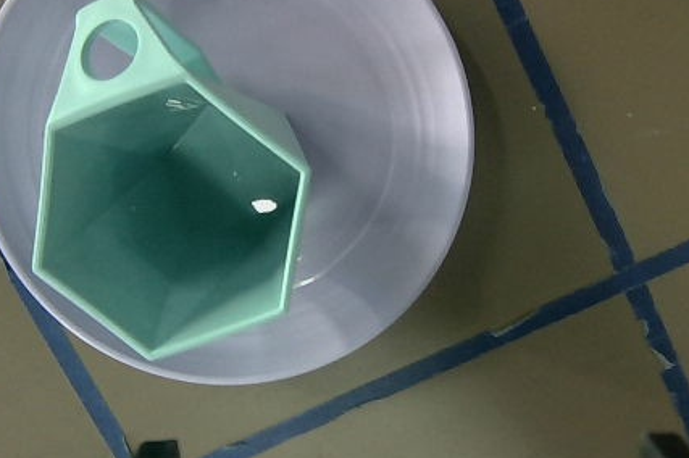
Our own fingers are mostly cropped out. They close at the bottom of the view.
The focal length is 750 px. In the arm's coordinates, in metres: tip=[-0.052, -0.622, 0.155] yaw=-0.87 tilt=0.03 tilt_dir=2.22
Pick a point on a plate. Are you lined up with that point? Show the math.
Plate: pixel (307, 16)
Going straight down, the gripper lands at: (391, 283)
Error right in the image ≈ -0.033 m
Error up in the image ≈ 0.110 m
Image right, in the arm's axes = (cos(yaw), sin(yaw)) = (cos(-0.87), sin(-0.87)) = (0.645, -0.764)
Image up, in the arm's axes = (-sin(yaw), cos(yaw)) = (0.764, 0.645)
Move = error right × image right + error up × image up = -0.033 × (0.645, -0.764) + 0.110 × (0.764, 0.645) = (0.063, 0.096) m
Goal = tip + move = (-0.052, -0.622) + (0.063, 0.096) = (0.011, -0.526) m
Distance to move = √(0.063² + 0.096²) = 0.115 m
Lined up (within 0.02 m)? 0.115 ≥ 0.02, so no
